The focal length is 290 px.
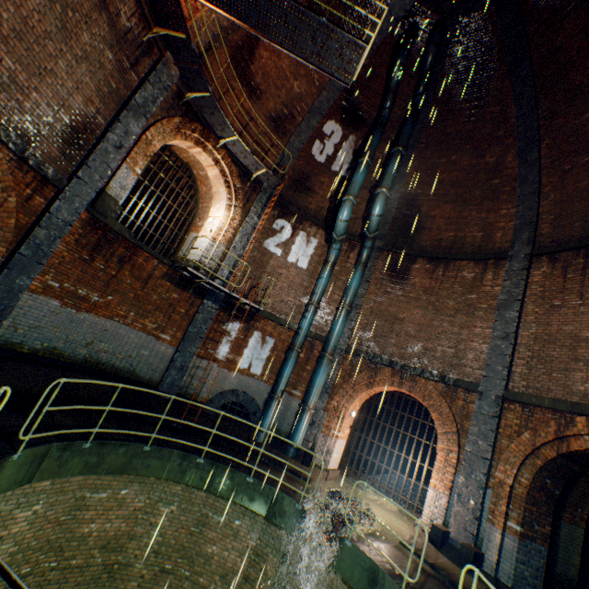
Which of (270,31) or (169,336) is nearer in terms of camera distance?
(270,31)

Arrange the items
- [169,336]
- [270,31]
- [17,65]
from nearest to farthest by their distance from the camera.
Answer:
[17,65], [270,31], [169,336]

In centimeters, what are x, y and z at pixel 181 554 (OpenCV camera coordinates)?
(-292, 673, 762)

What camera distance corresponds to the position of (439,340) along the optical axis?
1094 centimetres

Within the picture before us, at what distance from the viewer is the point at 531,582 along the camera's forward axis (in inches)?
276

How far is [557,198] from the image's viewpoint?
1010 cm

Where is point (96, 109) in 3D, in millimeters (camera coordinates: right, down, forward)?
(-5006, -4681, 7434)

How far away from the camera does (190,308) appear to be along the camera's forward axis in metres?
11.1

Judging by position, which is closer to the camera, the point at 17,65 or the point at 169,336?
the point at 17,65

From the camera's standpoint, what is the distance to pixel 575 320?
8.20 metres

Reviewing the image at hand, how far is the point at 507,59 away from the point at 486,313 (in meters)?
9.35

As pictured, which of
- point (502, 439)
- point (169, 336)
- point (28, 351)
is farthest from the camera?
point (169, 336)

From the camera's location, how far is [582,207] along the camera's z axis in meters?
9.39

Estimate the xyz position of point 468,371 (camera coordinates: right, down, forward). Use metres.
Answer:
(5.83, 2.57, 9.85)

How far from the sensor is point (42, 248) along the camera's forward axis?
7176 mm

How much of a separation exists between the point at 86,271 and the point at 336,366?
29.9 ft

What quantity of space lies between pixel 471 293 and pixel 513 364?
3.01m

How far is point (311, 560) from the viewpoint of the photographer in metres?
7.26

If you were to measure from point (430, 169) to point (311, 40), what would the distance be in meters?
8.74

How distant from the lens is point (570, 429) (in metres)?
7.12

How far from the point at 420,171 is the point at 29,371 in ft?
52.1

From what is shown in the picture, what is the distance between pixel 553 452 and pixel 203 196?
15.1 m

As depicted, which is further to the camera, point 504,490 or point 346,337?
point 346,337
